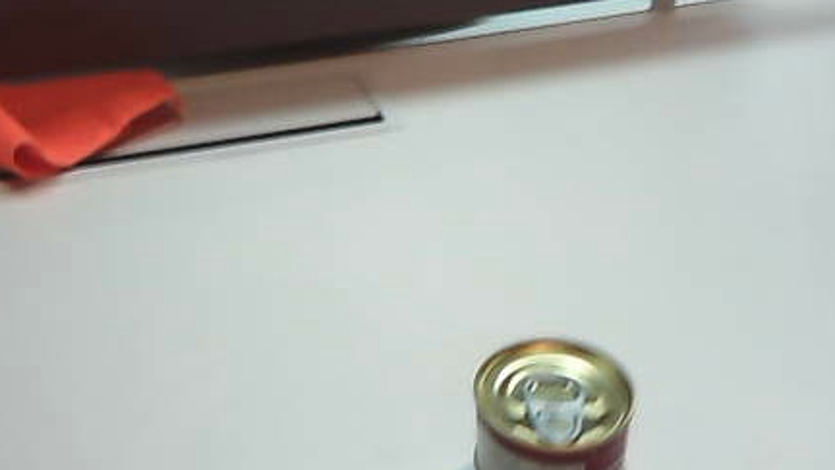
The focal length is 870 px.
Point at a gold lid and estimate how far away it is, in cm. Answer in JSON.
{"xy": [549, 395], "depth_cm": 30.4}
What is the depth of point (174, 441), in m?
0.39
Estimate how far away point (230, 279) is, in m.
0.50
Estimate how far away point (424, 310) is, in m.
0.47
